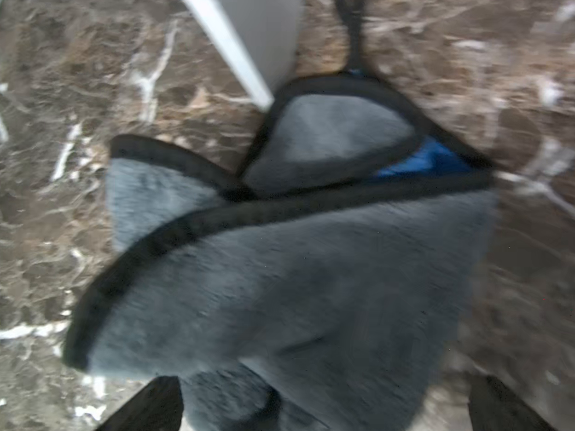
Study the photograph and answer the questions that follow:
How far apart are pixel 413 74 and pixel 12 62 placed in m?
0.286

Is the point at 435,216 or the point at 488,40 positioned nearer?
the point at 435,216

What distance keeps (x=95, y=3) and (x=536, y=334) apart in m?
0.336

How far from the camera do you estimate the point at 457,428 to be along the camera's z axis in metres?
0.136

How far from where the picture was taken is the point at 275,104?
17.3 centimetres

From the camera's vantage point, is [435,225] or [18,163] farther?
[18,163]

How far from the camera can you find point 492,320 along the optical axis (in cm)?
13.9

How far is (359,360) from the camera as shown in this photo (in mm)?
136

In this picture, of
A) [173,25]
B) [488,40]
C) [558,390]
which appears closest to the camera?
[558,390]

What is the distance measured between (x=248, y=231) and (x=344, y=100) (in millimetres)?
85

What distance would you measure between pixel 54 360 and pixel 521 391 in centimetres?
25.4

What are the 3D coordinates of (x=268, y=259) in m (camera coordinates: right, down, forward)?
(-0.007, 0.017, 0.129)

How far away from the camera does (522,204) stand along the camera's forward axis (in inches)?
5.60

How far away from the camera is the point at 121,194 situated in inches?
5.08

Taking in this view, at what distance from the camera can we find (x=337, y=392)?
0.133m

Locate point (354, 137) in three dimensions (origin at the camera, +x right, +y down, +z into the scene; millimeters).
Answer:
(36, -38, 158)

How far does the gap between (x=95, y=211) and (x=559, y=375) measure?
0.265 meters

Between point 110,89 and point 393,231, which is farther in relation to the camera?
point 110,89

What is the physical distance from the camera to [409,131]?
0.150 m

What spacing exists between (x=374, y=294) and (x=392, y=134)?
0.246 ft

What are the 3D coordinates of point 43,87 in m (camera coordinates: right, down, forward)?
(-0.171, -0.085, 0.238)

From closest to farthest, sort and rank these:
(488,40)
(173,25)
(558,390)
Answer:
(558,390)
(488,40)
(173,25)

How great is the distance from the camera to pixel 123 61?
223 mm
